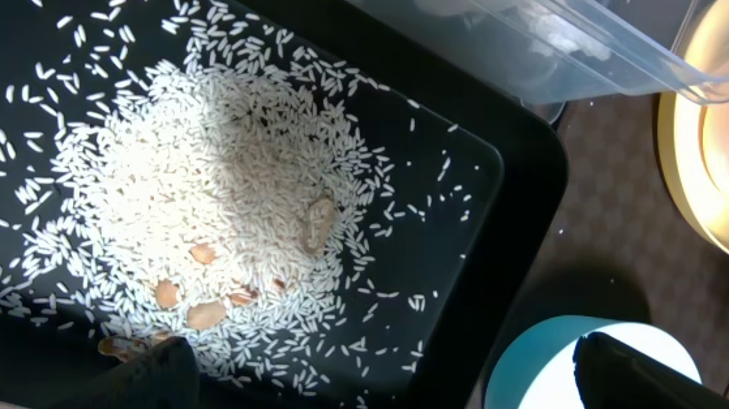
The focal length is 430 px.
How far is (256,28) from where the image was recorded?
19.7 cm

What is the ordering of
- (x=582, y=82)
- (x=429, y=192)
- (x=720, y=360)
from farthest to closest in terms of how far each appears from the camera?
1. (x=720, y=360)
2. (x=429, y=192)
3. (x=582, y=82)

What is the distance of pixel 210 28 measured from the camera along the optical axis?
0.633 ft

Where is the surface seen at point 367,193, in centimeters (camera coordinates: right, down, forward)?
(0.2, -0.6, 21.4)

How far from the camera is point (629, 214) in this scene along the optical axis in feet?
0.82

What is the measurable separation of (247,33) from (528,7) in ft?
0.41

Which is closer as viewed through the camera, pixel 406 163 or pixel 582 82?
pixel 582 82

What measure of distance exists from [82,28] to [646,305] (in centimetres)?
33.6

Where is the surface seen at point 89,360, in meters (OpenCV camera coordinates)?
(-0.122, 0.069, 0.191)

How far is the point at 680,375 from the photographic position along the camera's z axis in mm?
68

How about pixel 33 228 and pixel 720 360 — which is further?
pixel 720 360

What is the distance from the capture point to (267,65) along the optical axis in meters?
0.20

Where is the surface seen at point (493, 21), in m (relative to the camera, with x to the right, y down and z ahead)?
(0.049, -0.069, 0.157)

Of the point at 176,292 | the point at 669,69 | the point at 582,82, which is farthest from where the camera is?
the point at 176,292

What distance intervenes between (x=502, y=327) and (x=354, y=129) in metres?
0.12

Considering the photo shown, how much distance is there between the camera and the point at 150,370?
0.08 m

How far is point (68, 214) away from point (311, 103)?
0.383 feet

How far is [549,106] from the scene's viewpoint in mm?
224

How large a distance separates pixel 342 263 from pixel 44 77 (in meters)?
0.15

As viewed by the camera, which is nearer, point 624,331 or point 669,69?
point 669,69

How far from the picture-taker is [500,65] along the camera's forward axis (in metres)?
0.20

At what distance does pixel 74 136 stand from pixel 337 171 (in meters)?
0.11

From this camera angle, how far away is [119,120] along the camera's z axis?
188 mm
